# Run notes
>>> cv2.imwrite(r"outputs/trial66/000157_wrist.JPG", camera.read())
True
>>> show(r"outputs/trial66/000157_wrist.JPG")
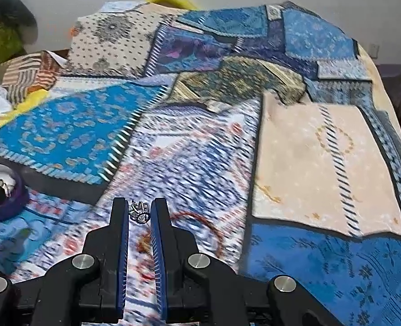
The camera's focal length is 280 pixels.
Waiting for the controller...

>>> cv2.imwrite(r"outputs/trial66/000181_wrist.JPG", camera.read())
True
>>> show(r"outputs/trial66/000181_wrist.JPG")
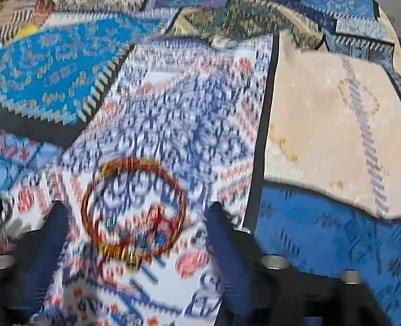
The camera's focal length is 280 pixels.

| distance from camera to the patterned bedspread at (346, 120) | 23 centimetres. |
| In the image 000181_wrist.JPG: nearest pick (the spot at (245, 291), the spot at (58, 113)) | The spot at (245, 291). |
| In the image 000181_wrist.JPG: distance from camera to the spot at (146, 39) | 33 centimetres. |
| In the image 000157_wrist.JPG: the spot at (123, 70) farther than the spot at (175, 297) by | 51 centimetres. |
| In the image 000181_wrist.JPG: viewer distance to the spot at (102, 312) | 11 centimetres. |
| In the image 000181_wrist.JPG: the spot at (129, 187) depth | 16 centimetres. |
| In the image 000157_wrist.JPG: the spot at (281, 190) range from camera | 26 centimetres. |
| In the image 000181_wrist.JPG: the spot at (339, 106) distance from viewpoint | 24 centimetres. |
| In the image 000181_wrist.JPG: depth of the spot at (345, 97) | 25 centimetres. |
